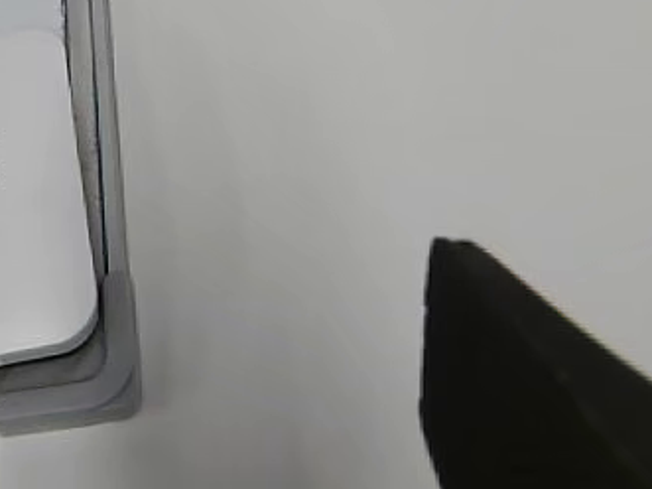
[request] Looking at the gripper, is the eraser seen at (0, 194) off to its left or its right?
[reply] Left.
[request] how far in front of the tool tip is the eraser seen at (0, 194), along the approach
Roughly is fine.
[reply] 21 centimeters.
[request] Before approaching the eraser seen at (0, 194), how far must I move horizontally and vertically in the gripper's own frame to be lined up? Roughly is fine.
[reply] Left by 6 centimeters, down by 10 centimeters.
